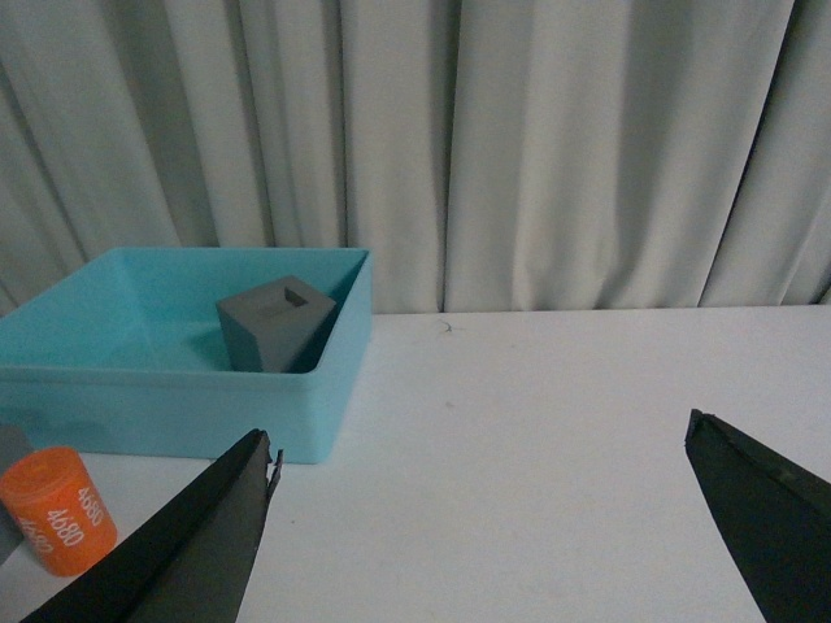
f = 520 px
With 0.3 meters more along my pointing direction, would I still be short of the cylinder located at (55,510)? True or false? False.
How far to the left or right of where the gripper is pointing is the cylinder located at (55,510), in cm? Left: 24.3 centimeters.
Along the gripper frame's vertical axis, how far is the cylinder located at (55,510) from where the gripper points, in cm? Down: 20.5 centimeters.
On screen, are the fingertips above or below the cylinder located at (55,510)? Above.
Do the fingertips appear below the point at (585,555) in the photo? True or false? False.
